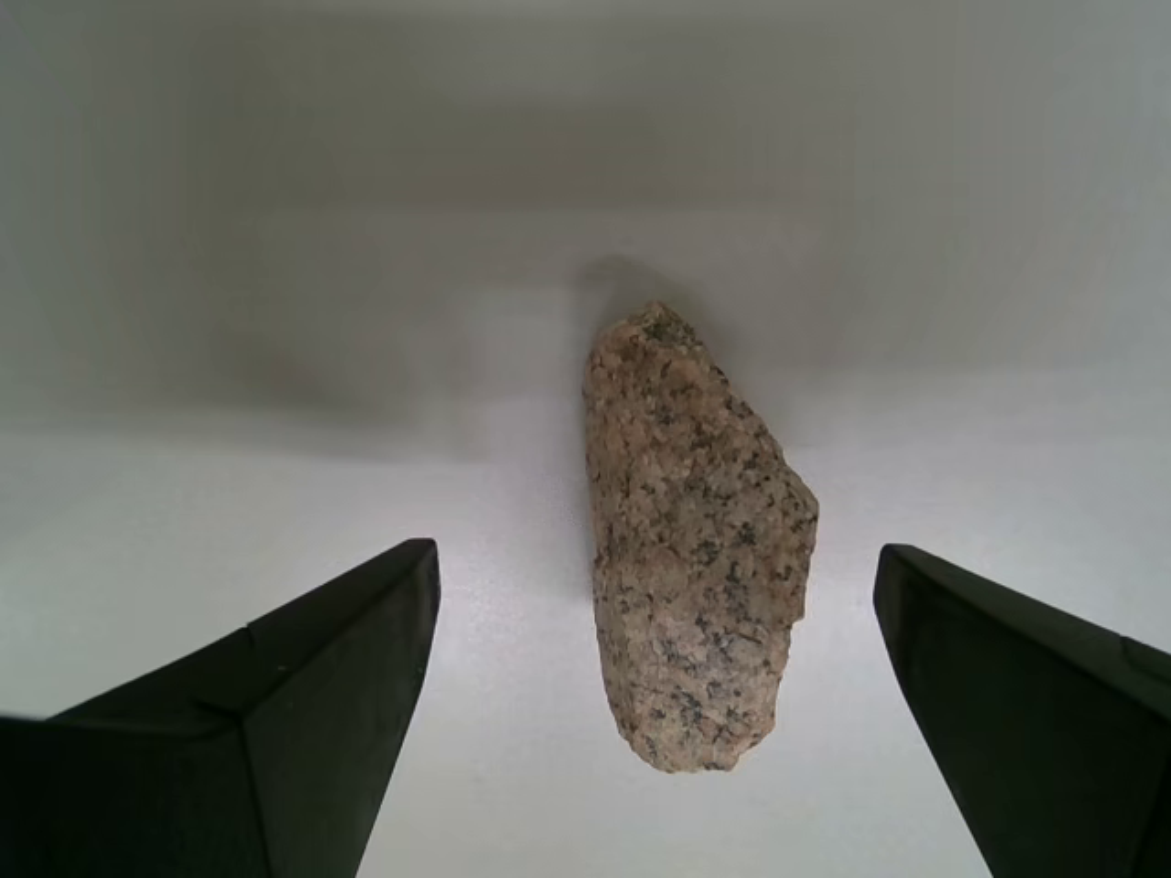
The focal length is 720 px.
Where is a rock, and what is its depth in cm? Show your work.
Pixel: (696, 542)
Edges: (692, 326), (718, 769)
Apparent size = √((718 - 692)² + (769 - 326)²) = 444 px
Real size ≈ 7.0 cm
Distance = focal length · real size / apparent size = 720 · 7.0 / 444 = 11.4 cm
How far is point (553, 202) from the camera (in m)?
0.121
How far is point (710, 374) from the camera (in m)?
0.111
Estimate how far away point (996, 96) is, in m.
0.122
